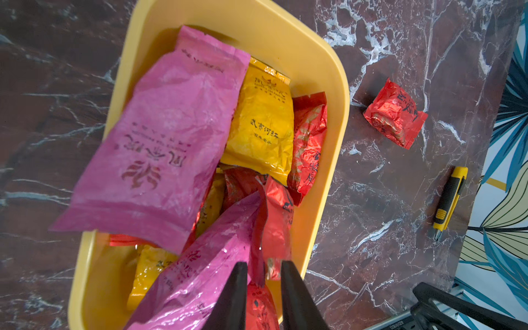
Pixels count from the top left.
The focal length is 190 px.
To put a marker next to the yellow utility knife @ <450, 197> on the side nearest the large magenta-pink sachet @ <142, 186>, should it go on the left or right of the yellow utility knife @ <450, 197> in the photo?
left
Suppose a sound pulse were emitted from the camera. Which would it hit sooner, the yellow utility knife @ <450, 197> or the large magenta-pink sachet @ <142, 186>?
the large magenta-pink sachet
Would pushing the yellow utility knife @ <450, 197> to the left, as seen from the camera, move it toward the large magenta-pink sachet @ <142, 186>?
yes
